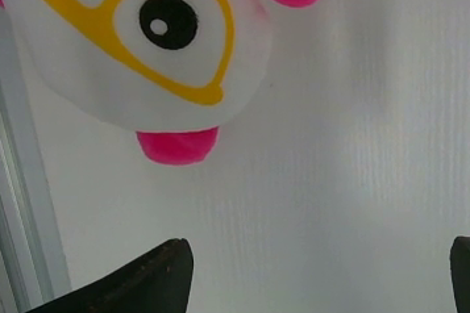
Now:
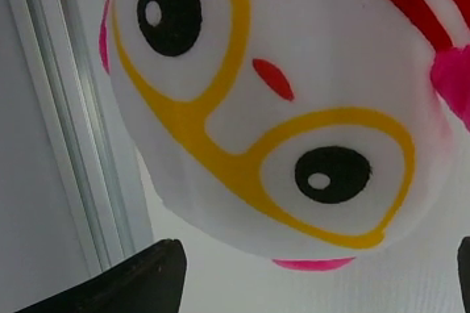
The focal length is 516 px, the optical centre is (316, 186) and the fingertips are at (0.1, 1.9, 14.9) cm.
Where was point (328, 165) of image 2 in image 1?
[163, 12]
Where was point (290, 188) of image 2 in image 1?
[137, 34]
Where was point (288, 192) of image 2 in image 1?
[137, 38]
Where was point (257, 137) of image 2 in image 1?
out of view
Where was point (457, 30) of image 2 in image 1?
out of view
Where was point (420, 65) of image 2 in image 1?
out of view
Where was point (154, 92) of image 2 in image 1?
out of view
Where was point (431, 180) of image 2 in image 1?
[254, 45]
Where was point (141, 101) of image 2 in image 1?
out of view
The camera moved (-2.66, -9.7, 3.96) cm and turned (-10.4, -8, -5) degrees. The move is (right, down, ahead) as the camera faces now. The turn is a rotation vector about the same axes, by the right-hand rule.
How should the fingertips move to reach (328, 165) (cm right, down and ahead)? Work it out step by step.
Same point in image 1: (163, 12)
Lens distortion: small
Corrected for the turn = (163, 12) rotated by (10.4, 8, 5) degrees = (250, -104)
Parallax in y = -104 - 165 = -269 px
Pixels from centre = -104 - 186 = -290 px
Depth = (focal length * move down - pixels from centre * move ahead) / parallax = (516 * (-9.7) - (-290) * 3.96) / (-269) = (-5005.2 - (-1148.4)) / (-269) = -3856.8 / (-269) = 14.3 cm
Right of the camera = (x - centre x) * depth / focal length = (328 - 316) * 14.3 / 516 = 0.3 cm
Down from the camera = (y - centre y) * depth / focal length = (165 - 186) * 14.3 / 516 = -0.6 cm
From the fingertips = (right, down, depth) - fingertips = (0.3, -0.6, 14.3) - (0.1, 1.9, 14.9) = (0.2, -2.5, -0.6) cm
Between the fingers? no
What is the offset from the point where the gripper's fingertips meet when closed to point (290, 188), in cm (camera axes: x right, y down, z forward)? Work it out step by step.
Same point in image 1: (137, 34)
Lens distortion: small
Corrected for the turn = (137, 34) rotated by (10.4, 8, 5) degrees = (223, -80)
Parallax in y = -80 - 188 = -268 px
Pixels from centre = -80 - 186 = -266 px
Depth = (focal length * move down - pixels from centre * move ahead) / parallax = (516 * (-9.7) - (-266) * 3.96) / (-268) = (-5005.2 - (-1053.36)) / (-268) = -3951.84 / (-268) = 14.7 cm
Right of the camera = (x - centre x) * depth / focal length = (290 - 316) * 14.7 / 516 = -0.7 cm
Down from the camera = (y - centre y) * depth / focal length = (188 - 186) * 14.7 / 516 = 0.1 cm
From the fingertips = (right, down, depth) - fingertips = (-0.7, 0.1, 14.7) - (0.1, 1.9, 14.9) = (-0.8, -1.8, -0.2) cm
Between the fingers? maybe
